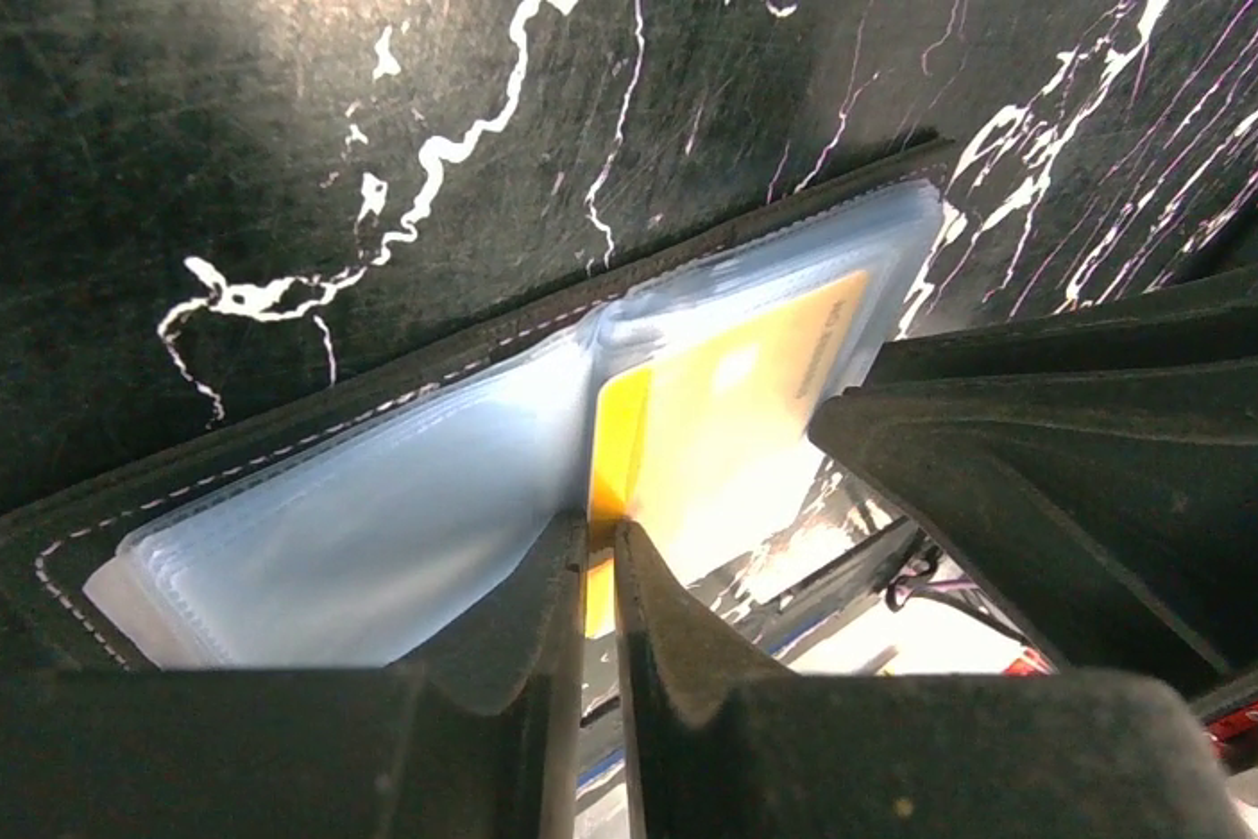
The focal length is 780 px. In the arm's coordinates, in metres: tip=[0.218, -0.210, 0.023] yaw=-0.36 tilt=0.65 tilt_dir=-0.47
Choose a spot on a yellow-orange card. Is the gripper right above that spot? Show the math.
Yellow-orange card: pixel (704, 457)
Where the gripper would land: (573, 502)
Error right in the picture ≈ 0.022 m
Error up in the picture ≈ 0.010 m
Picture right, in the arm's axes = (cos(yaw), sin(yaw)) = (cos(-0.36), sin(-0.36)) = (0.936, -0.352)
Picture up, in the arm's axes = (-sin(yaw), cos(yaw)) = (0.352, 0.936)
Move = error right · picture right + error up · picture up = 0.022 · (0.936, -0.352) + 0.010 · (0.352, 0.936) = (0.024, 0.002) m
New position = tip + move = (0.218, -0.210) + (0.024, 0.002) = (0.242, -0.208) m
Length of the move = √(0.024² + 0.002²) = 0.024 m
Lined up (within 0.02 m)? 0.024 ≥ 0.02, so no
